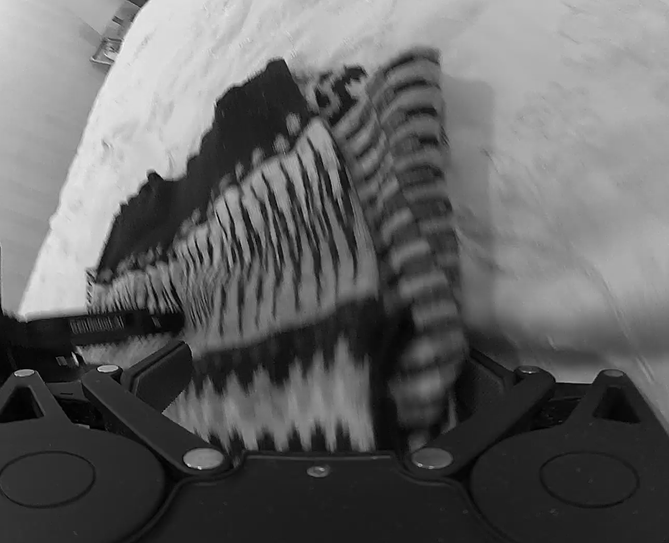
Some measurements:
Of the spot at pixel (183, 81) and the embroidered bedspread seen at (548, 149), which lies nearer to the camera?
embroidered bedspread seen at (548, 149)
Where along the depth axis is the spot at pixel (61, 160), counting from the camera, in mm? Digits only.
1365
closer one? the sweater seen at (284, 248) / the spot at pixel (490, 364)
spot at pixel (490, 364)
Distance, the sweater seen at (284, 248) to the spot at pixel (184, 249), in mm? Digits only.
102
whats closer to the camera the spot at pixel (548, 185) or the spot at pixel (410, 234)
spot at pixel (548, 185)
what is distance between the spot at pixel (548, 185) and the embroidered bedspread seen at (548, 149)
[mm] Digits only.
11
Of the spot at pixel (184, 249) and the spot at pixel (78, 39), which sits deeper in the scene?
spot at pixel (78, 39)
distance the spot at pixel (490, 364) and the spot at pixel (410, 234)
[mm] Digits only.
50
